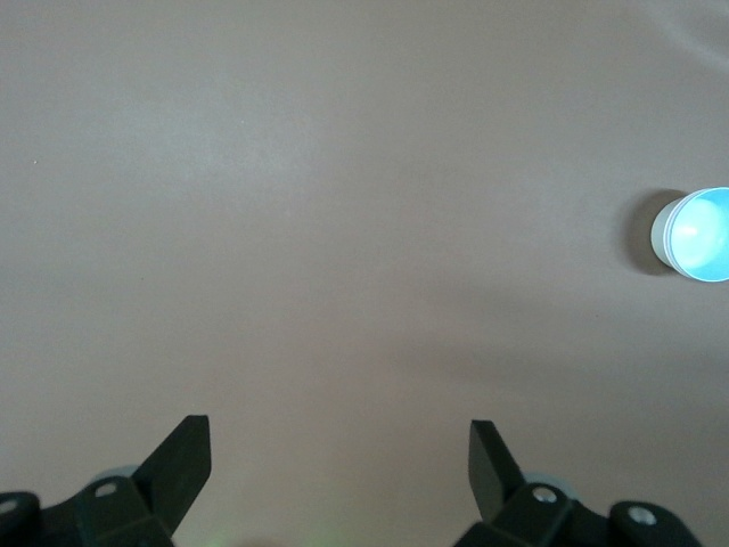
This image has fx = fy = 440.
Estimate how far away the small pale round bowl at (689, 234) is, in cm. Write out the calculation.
Real span ≈ 11.1 cm
Edges: (690, 194), (690, 277)
Apparent span = 277 − 194 = 83 px
Depth = focal length × real span / apparent span = 440 × 11.1 / 83 = 58.8 cm
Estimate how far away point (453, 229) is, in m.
0.613
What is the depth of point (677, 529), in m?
0.095
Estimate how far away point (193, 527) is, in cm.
67.3
